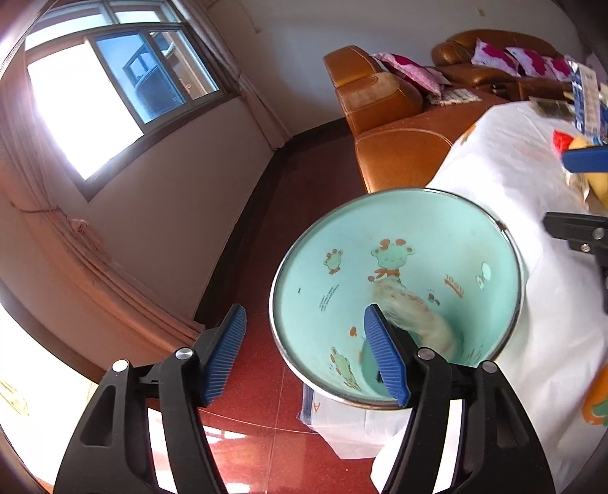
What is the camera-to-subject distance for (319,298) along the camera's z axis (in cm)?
27.6

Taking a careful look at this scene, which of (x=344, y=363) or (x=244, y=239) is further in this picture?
(x=244, y=239)

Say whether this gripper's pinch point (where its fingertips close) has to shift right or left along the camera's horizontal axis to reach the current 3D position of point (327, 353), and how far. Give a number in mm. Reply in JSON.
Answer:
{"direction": "right", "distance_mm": 27}

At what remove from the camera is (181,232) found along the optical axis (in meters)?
1.09

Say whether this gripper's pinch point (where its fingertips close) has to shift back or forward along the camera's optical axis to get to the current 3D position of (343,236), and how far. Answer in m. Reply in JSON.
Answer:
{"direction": "forward", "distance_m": 0.147}

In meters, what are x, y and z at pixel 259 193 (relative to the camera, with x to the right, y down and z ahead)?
(-0.367, -0.461, 1.856)

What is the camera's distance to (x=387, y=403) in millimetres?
110

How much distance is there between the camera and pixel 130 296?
0.64 meters

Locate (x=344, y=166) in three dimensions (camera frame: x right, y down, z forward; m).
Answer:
(0.304, -0.630, 1.685)

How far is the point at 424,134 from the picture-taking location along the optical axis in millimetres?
728

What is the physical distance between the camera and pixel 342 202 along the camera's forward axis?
54.27 inches

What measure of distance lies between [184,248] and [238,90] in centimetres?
173.0

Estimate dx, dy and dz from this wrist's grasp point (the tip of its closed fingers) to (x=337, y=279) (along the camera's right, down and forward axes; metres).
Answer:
(0.042, 0.003, 0.165)

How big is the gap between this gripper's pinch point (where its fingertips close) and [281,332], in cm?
6.4

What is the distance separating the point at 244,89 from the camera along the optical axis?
1.85 meters

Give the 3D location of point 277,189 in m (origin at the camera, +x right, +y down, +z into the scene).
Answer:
(-0.220, -0.500, 1.911)

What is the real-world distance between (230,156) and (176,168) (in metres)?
0.58

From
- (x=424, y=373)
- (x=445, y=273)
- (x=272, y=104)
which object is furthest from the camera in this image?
(x=272, y=104)

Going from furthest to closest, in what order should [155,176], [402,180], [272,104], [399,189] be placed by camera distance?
1. [272,104]
2. [155,176]
3. [402,180]
4. [399,189]

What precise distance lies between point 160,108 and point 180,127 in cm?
25.9

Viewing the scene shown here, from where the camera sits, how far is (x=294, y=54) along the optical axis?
1792 millimetres

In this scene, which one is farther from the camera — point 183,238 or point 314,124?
point 314,124

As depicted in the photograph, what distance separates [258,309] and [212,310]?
0.28 metres

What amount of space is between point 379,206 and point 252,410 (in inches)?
32.46

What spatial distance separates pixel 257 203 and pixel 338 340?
1620mm

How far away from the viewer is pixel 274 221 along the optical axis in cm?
156.4

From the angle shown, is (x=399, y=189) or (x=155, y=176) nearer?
(x=399, y=189)
